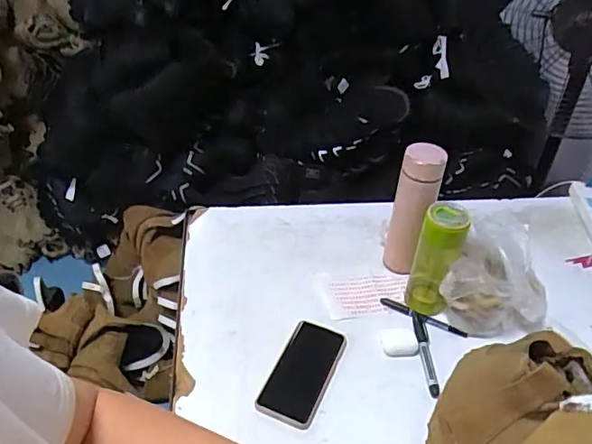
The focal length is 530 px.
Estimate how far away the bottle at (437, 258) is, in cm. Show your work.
Opposite edges: (453, 203), (419, 313)
Physical size across the view ≈ 17.8 cm
Apparent size = √((453 - 419)² + (313 - 203)²) = 115 px
Distance = focal length × physical size / apparent size = 530 × 17.8 / 115 = 82.0 cm
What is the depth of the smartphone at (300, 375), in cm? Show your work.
Opposite edges: (323, 326), (280, 421)
Physical size across the view ≈ 14.9 cm
Apparent size = √((323 - 280)² + (421 - 326)²) = 104 px
Distance = focal length × physical size / apparent size = 530 × 14.9 / 104 = 75.9 cm
